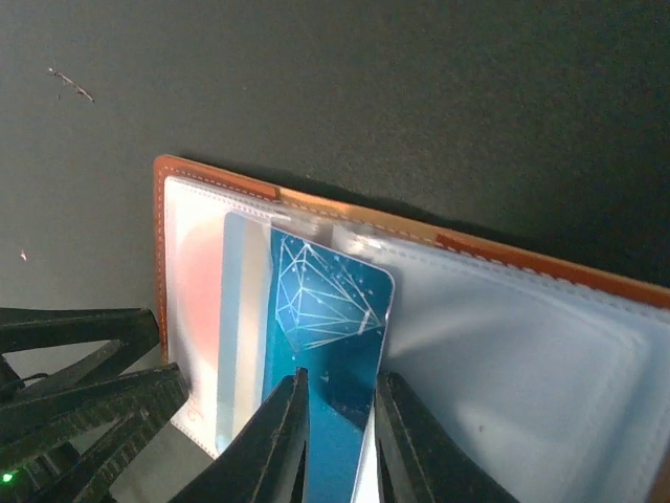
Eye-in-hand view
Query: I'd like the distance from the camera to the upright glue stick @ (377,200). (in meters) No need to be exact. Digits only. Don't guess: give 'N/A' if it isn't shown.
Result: N/A
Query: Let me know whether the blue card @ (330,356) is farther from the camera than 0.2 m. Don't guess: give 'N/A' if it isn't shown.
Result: no
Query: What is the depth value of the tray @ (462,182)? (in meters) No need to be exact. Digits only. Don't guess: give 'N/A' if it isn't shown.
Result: N/A
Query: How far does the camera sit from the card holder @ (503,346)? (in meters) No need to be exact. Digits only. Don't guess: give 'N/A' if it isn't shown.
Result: 0.07
